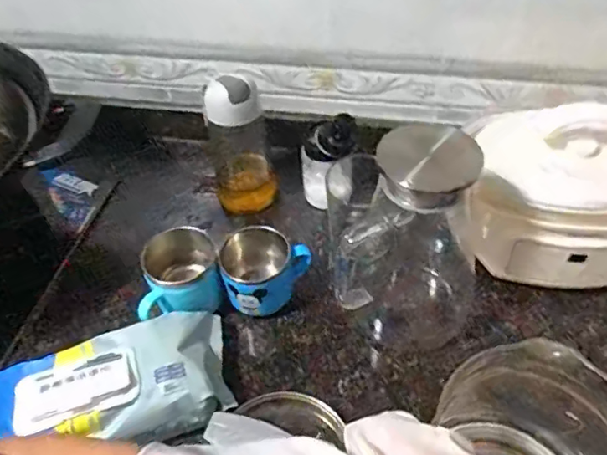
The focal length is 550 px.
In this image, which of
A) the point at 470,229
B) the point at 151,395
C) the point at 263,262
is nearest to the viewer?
the point at 151,395

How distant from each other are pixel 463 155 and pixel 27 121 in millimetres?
565

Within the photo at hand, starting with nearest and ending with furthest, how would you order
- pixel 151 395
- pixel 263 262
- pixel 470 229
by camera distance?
pixel 151 395 → pixel 470 229 → pixel 263 262

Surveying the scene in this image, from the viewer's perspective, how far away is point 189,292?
0.587 m

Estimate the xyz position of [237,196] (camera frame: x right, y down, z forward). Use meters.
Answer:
(-0.093, -0.043, 0.773)

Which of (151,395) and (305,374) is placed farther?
(305,374)

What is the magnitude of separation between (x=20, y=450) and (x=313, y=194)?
1.562 feet

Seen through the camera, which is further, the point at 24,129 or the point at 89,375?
the point at 24,129

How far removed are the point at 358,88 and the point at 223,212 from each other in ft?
0.855

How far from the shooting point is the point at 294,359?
0.615m

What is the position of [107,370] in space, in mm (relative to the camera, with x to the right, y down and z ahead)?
(-187, 137, 524)

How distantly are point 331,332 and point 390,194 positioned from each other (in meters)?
0.208

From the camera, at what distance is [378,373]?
612mm

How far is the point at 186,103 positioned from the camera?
83.1 centimetres

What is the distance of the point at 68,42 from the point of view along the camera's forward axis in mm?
812

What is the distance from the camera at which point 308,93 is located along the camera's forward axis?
0.782m

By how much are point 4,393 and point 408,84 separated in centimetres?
59.3

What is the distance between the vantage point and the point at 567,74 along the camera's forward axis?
2.241ft

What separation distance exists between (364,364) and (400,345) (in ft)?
0.154

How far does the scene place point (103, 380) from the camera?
516 millimetres

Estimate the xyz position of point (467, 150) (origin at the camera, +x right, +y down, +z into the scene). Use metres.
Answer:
(0.137, -0.065, 0.460)

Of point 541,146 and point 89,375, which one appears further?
point 541,146

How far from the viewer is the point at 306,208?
29.71 inches
